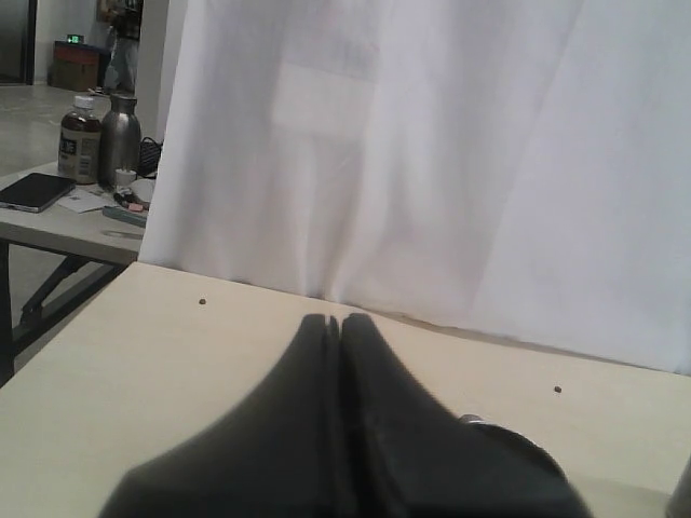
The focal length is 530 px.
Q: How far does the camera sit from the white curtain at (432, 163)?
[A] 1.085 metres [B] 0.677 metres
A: B
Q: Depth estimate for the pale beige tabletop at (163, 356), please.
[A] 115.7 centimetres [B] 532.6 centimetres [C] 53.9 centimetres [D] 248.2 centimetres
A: C
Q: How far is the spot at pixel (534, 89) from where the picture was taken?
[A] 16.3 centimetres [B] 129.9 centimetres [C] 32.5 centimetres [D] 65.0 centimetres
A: D
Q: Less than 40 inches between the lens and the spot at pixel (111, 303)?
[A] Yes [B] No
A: A
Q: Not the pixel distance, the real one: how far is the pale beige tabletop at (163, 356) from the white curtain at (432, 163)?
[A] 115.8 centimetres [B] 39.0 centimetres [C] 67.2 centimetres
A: B
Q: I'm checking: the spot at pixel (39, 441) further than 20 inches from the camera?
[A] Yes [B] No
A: B
